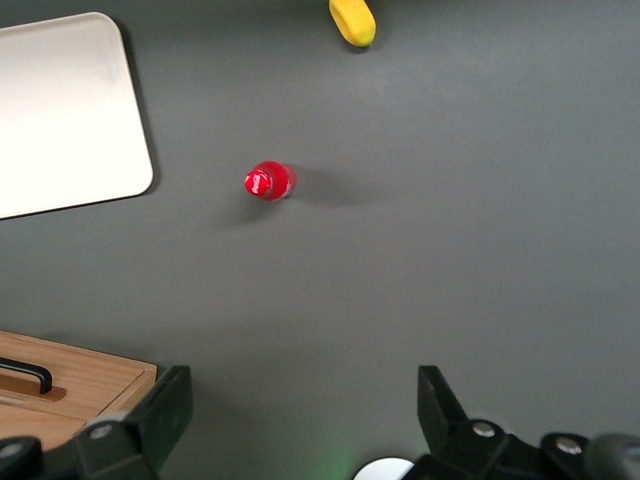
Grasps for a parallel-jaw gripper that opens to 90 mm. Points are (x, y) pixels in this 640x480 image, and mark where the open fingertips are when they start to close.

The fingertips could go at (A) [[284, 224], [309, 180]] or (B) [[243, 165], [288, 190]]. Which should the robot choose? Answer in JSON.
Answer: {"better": "B", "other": "misses"}

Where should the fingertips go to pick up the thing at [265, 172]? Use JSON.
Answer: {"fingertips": [[247, 203], [274, 158]]}

